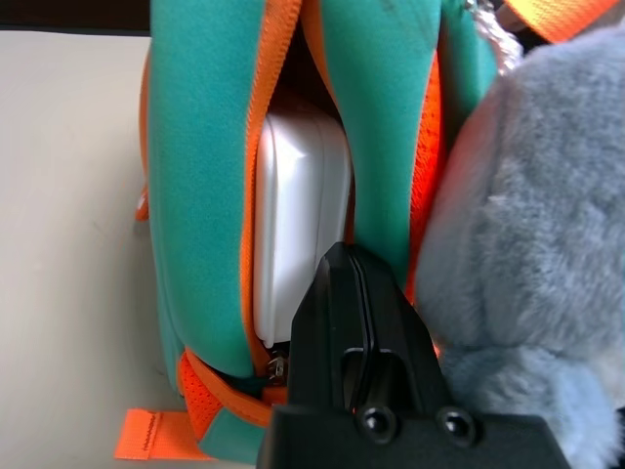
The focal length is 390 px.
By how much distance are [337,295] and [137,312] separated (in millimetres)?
232

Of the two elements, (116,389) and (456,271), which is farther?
(116,389)

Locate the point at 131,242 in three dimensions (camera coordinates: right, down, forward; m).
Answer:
(-0.149, 0.005, 0.316)

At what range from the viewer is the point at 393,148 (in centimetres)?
10.2

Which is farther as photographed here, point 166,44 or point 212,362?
point 212,362

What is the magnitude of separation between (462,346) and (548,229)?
32mm

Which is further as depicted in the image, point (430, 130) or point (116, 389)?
point (116, 389)

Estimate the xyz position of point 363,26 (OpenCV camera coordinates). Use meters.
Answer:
(0.012, -0.050, 0.091)

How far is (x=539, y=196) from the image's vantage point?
80mm

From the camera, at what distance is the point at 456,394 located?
0.264ft

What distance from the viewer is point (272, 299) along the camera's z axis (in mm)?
126

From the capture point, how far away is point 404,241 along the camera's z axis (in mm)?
114

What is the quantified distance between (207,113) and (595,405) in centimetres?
10.6

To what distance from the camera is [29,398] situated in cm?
23.3

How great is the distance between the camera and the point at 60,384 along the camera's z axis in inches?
9.50

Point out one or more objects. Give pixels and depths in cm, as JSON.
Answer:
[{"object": "white pencil case", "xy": [298, 230], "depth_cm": 12.0}]

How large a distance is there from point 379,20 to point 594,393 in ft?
0.30

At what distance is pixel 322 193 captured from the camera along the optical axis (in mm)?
119
